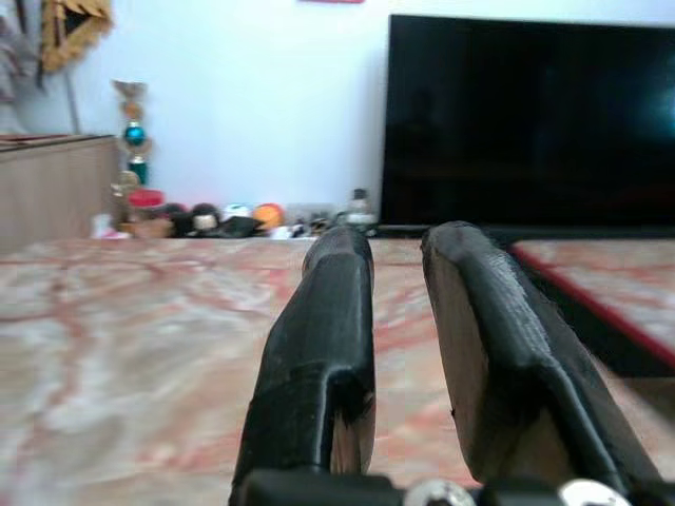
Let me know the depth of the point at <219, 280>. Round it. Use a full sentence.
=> The distance between the camera and the point at <219, 280> comes out to 68 cm.
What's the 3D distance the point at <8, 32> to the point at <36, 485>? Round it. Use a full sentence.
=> Measured in 3D, the distance from the point at <8, 32> to the point at <36, 485> is 128 cm.
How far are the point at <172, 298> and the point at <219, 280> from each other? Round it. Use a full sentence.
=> The 3D distance between the point at <172, 298> and the point at <219, 280> comes to 9 cm.
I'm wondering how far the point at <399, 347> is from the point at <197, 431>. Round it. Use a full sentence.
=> The distance of the point at <197, 431> from the point at <399, 347> is about 24 cm.
